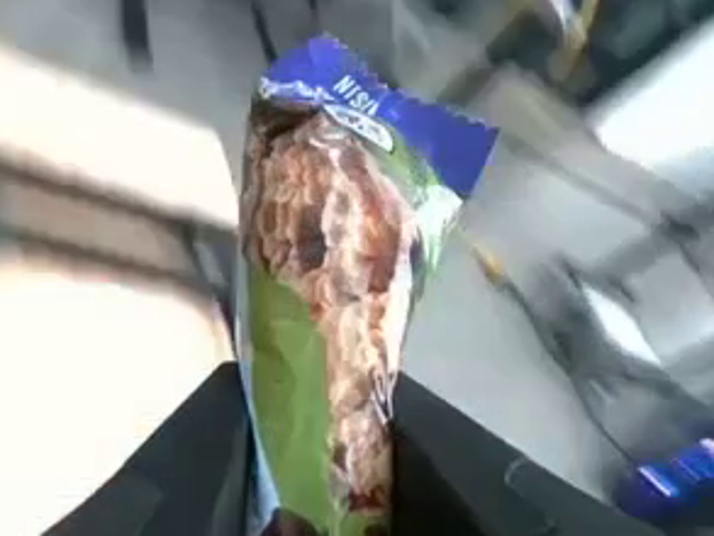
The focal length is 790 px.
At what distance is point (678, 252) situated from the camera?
3.768 m

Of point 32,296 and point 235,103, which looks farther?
point 235,103

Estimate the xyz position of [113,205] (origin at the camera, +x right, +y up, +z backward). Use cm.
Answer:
(-17.8, 4.5, -55.6)

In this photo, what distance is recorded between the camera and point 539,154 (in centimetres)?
433.0

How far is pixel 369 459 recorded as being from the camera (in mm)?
84

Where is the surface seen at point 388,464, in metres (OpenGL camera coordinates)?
(0.003, -0.020, -0.083)

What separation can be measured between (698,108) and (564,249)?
34.48 inches

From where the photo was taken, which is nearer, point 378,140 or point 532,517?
point 532,517

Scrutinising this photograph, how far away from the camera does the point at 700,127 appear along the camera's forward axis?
3.885 m

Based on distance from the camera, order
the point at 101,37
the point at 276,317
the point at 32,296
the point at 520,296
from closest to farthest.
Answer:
the point at 276,317
the point at 32,296
the point at 101,37
the point at 520,296

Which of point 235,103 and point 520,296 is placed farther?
point 520,296

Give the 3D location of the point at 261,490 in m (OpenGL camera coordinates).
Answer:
(-0.010, -0.023, -0.083)

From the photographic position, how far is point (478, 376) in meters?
2.561

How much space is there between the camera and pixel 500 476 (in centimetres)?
7.4

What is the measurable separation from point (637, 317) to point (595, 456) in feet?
3.459

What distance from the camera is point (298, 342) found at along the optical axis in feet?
0.280

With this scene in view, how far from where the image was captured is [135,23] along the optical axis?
243.0cm

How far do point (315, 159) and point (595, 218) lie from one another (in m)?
4.251

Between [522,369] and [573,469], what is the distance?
362mm

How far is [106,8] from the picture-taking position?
7.754ft

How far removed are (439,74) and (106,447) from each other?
11.972ft

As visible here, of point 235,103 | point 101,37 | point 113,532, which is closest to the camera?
point 113,532
